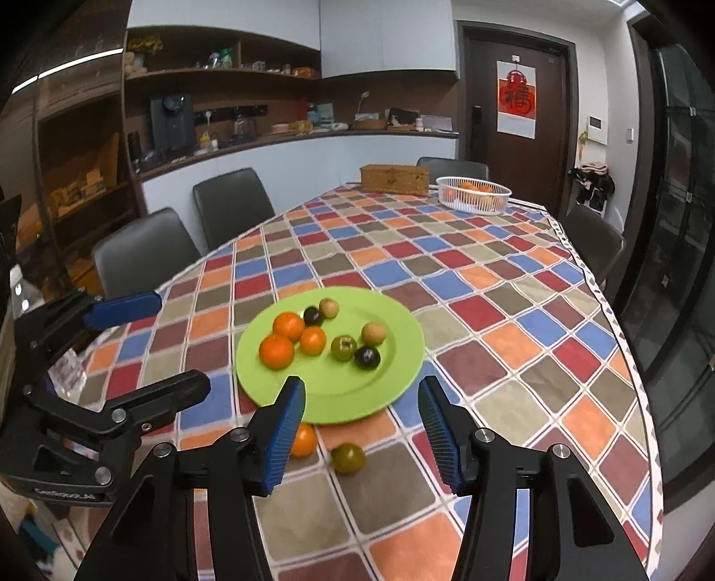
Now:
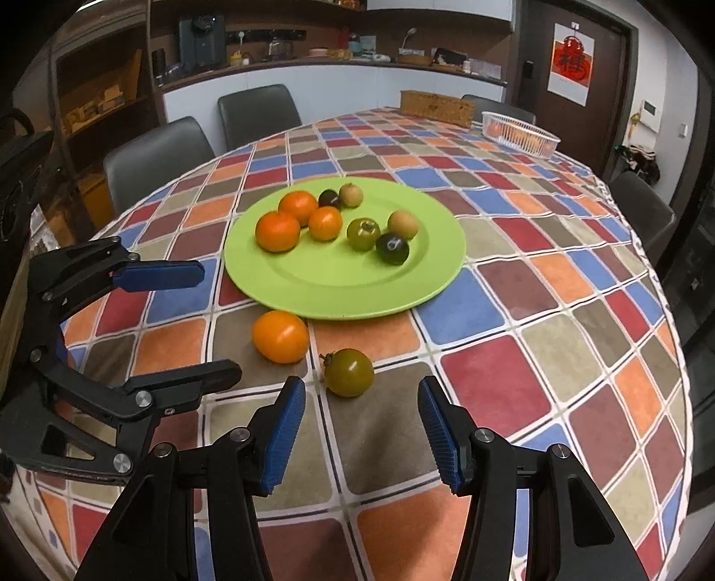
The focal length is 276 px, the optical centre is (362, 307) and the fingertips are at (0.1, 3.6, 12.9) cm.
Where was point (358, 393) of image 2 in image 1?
[356, 469]
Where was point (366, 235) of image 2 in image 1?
[346, 350]
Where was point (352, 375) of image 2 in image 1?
[350, 458]
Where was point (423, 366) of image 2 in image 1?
[400, 445]
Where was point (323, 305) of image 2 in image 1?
[323, 412]
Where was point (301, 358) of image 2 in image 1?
[313, 451]
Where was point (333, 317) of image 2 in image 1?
[332, 421]
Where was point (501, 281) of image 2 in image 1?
[457, 365]
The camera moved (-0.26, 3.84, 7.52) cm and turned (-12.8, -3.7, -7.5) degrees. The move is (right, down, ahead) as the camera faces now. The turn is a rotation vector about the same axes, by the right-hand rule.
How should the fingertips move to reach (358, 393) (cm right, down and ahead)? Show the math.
Same point in image 1: (356, 469)
Lens distortion: too large to triangulate
Depth: about 14.9 cm
Right of the camera: about -0.2 cm
Down from the camera: about 4.8 cm
Offset = (right, down, depth) - fingertips = (-0.2, 4.8, 14.9) - (0.1, 3.6, 12.9) = (-0.3, 1.2, 2.0) cm
Is that point where the fingertips would close? no
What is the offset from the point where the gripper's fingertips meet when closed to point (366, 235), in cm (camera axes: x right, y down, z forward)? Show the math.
Same point in image 1: (346, 350)
Lens distortion: small
With the camera's turn undone = (346, 350) rotated by (12.8, 3.7, 7.5) degrees = (363, 287)
Disparity in y = 287 - 235 = 52 px
Pixels from centre = 287 - 307 = -20 px
Depth = (focal length * move down - pixels from centre * move ahead) / disparity = (276 * 3.84 - (-20) * 7.52) / 52 = (1059.84 - (-150.4)) / 52 = 1210.24 / 52 = 23.3 cm
Right of the camera = (x - centre x) * depth / focal length = (366 - 362) * 23.3 / 276 = 0.3 cm
Down from the camera = (y - centre y) * depth / focal length = (235 - 307) * 23.3 / 276 = -6.1 cm
Offset = (right, down, depth) - fingertips = (0.3, -6.1, 23.3) - (0.1, 3.6, 12.9) = (0.2, -9.7, 10.4) cm
Is that point where the fingertips would close? no
